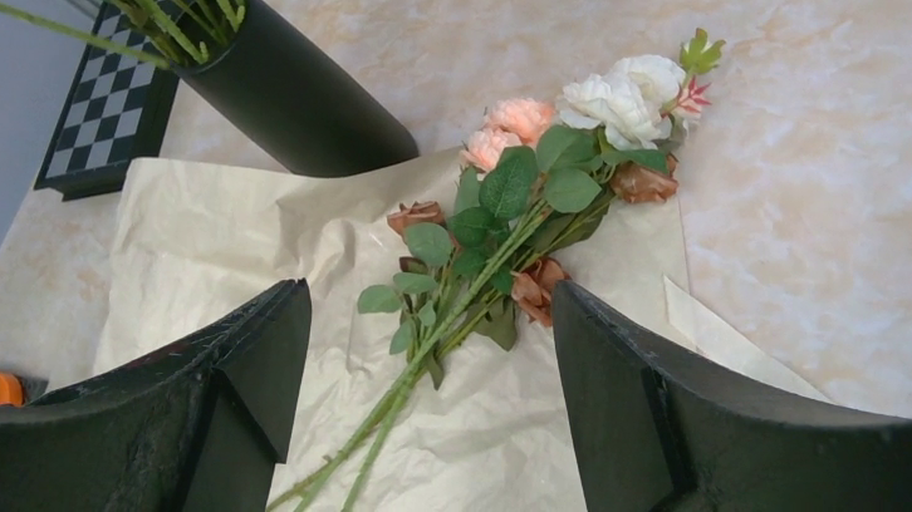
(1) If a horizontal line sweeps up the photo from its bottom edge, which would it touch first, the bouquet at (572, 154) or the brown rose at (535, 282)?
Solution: The brown rose
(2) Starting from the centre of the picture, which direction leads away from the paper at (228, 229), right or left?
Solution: Right
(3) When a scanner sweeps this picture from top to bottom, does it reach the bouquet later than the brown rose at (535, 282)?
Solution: No
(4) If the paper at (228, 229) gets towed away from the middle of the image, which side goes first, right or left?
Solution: Left
